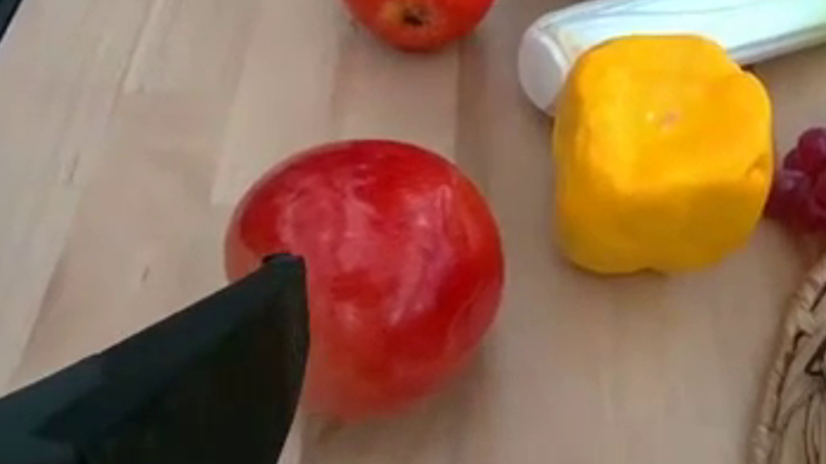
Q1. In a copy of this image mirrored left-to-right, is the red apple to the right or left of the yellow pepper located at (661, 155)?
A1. right

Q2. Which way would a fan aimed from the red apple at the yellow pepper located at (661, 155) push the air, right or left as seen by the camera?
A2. right

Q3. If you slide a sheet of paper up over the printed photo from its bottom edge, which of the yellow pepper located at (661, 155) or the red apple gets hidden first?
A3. the red apple

